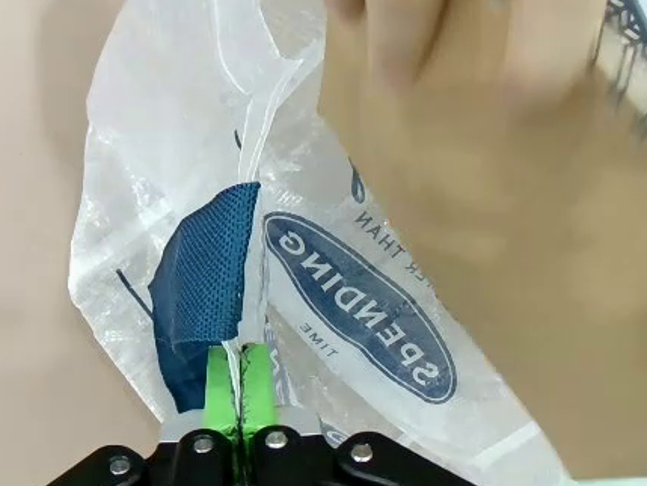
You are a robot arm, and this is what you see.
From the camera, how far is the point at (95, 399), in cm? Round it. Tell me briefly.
The depth of the point at (95, 399) is 31 cm.
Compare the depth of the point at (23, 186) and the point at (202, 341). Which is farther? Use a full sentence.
Between the point at (23, 186) and the point at (202, 341), the one lying at greater depth is the point at (23, 186).
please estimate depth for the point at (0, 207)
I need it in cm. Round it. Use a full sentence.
The point at (0, 207) lies at roughly 30 cm from the camera.
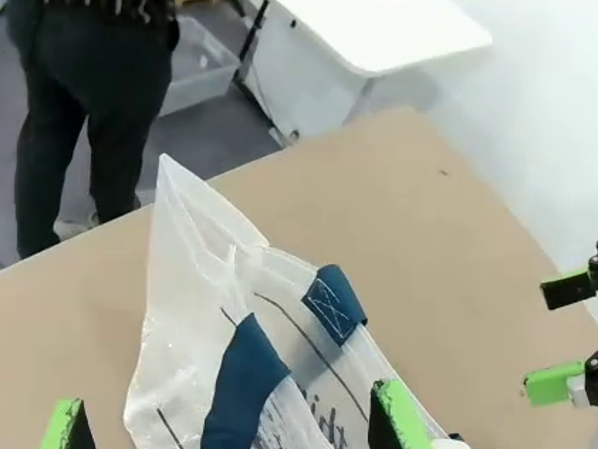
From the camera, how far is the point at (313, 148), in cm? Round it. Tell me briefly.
The depth of the point at (313, 148) is 71 cm.
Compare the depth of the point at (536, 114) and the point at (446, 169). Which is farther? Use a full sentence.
Between the point at (536, 114) and the point at (446, 169), the one lying at greater depth is the point at (536, 114).
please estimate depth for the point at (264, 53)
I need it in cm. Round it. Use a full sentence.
The point at (264, 53) lies at roughly 209 cm from the camera.
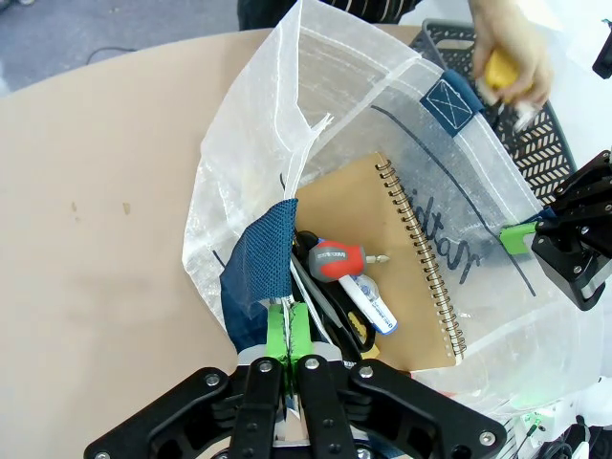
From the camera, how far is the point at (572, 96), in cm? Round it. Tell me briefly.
The depth of the point at (572, 96) is 78 cm.
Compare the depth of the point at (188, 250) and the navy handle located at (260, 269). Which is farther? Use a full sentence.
Between the point at (188, 250) and the navy handle located at (260, 269), the one lying at greater depth is the point at (188, 250).
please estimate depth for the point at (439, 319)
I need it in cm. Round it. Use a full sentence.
The point at (439, 319) lies at roughly 22 cm from the camera.
